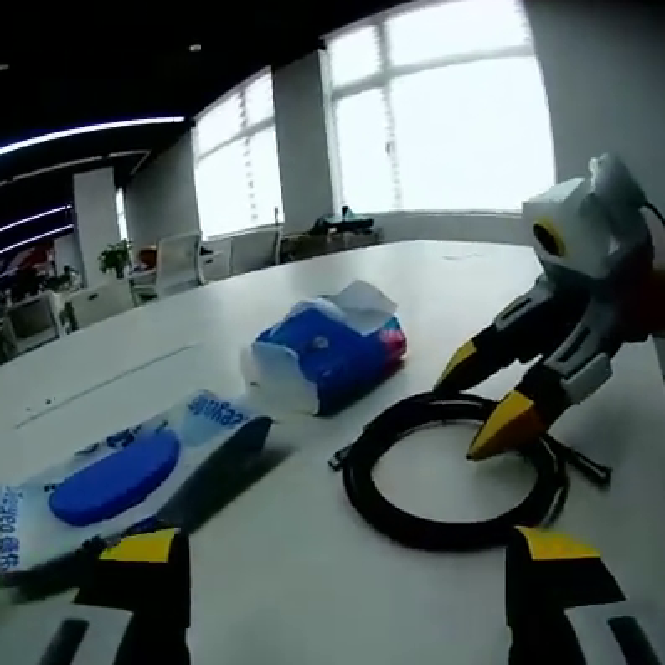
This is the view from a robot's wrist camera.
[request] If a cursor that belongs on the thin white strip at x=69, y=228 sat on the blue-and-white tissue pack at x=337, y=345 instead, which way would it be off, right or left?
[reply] Right.
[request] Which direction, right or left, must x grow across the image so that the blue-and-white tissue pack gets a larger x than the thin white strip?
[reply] Right.
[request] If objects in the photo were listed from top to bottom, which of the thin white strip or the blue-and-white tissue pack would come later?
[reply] The blue-and-white tissue pack.
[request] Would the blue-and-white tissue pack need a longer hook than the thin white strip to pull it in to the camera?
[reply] No.
